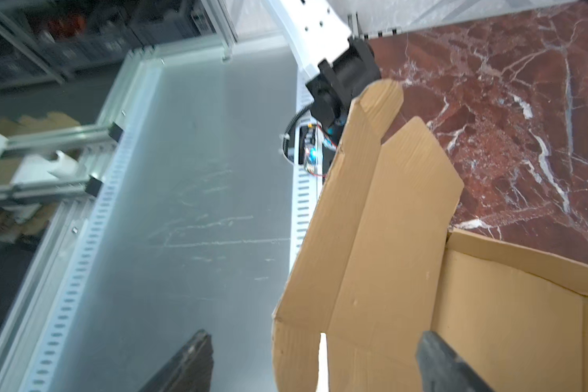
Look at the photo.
**How far would the fingers have to move in a straight line to touch the box at pixel (525, 311) in millimeters? No need to be exact. Return JSON.**
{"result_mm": 333}

